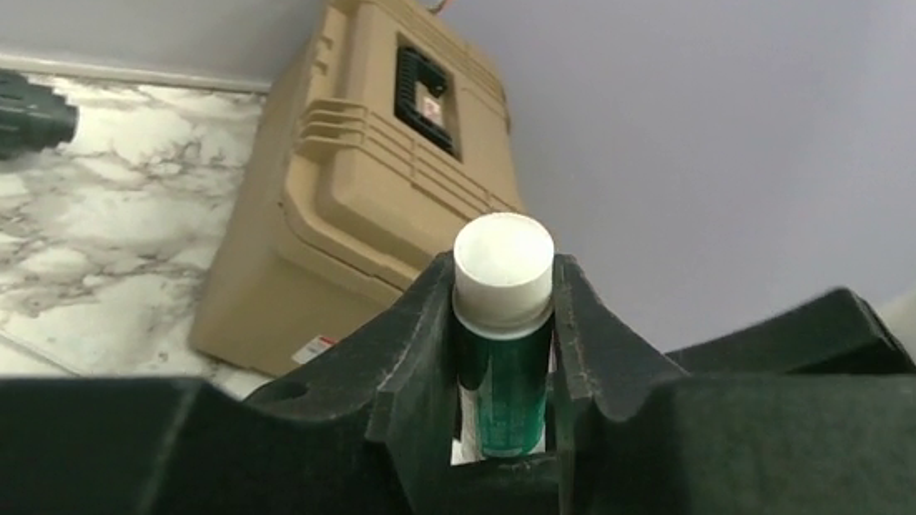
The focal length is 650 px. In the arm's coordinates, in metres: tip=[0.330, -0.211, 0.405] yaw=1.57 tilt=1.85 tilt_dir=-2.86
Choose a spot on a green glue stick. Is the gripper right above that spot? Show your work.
Green glue stick: at (504, 251)
Going straight down, the gripper lands: below the image
Error right in the image ≈ -0.013 m
Error up in the image ≈ -0.021 m (as if seen from straight overhead; perspective puts the point's pixel above the landing spot)
Image right, in the arm's axes = (cos(yaw), sin(yaw)) = (cos(1.57), sin(1.57)) = (0.001, 1.000)
Image up, in the arm's axes = (-sin(yaw), cos(yaw)) = (-1.000, 0.001)
Move = error right × image right + error up × image up = -0.013 × (0.001, 1.000) + (-0.021) × (-1.000, 0.001) = (0.021, -0.013) m
New position = tip + move = (0.330, -0.211) + (0.021, -0.013) = (0.351, -0.224) m
Length of the move = √(0.021² + (-0.013)²) = 0.025 m
Lined up (within 0.02 m)? 0.025 ≥ 0.02, so no
